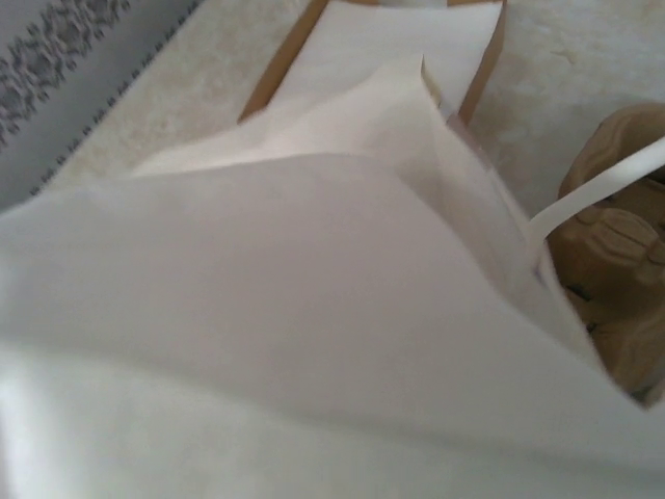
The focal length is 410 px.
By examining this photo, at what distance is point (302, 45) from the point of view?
0.464 meters

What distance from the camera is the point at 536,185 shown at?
1.198 ft

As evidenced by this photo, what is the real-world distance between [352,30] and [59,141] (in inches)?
18.48

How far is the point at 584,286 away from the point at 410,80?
241 mm

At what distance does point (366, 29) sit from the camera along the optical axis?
0.438 metres

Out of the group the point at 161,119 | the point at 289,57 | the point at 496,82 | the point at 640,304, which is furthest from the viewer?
the point at 161,119

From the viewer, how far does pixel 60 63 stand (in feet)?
1.855

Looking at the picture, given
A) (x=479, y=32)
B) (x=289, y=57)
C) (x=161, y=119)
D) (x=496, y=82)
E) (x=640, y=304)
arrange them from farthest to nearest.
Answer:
(x=161, y=119) > (x=289, y=57) > (x=496, y=82) > (x=479, y=32) > (x=640, y=304)

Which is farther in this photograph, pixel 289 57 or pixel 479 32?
pixel 289 57

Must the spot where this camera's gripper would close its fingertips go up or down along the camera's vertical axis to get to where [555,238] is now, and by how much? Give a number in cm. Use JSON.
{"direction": "up", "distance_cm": 4.6}

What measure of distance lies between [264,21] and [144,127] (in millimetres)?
217

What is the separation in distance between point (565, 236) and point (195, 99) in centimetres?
46.8

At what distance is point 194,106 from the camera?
0.530 meters

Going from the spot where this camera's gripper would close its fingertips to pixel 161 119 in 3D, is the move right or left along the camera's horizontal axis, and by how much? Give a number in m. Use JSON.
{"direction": "left", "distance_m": 0.228}

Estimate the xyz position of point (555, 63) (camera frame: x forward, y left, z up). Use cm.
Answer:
(40.5, -22.3, 19.0)

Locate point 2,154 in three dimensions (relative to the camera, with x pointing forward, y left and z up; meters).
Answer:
(0.560, 0.457, 0.138)

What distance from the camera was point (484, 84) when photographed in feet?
1.327

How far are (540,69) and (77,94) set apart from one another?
0.621 m

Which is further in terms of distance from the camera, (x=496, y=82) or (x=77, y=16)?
(x=77, y=16)

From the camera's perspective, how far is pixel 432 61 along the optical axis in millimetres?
388

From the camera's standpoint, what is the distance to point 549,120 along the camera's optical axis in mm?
385

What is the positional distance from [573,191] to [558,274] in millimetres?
60

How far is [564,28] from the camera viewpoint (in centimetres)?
41.8

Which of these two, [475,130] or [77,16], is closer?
[475,130]

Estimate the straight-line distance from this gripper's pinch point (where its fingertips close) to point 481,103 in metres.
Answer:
0.400

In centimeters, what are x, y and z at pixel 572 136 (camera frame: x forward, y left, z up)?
(37.3, -22.0, 10.8)

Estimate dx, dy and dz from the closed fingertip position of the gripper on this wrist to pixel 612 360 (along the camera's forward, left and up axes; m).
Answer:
(0.146, -0.165, -0.028)
